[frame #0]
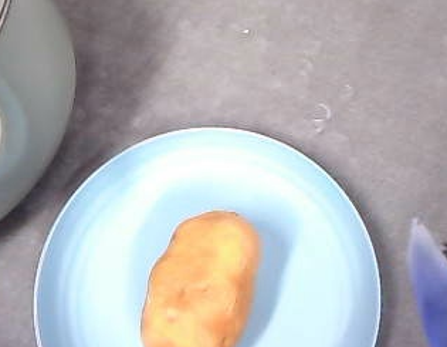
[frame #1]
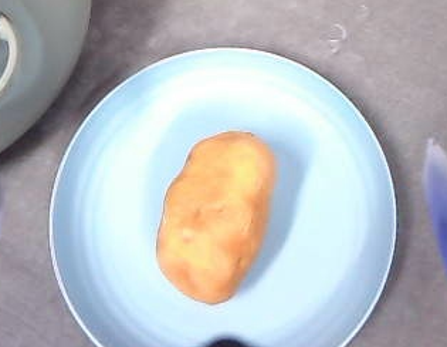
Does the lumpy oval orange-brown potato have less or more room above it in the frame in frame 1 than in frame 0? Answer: Less.
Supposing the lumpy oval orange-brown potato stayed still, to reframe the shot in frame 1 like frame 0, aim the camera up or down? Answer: Up.
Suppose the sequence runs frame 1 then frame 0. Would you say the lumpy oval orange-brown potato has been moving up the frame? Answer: No.
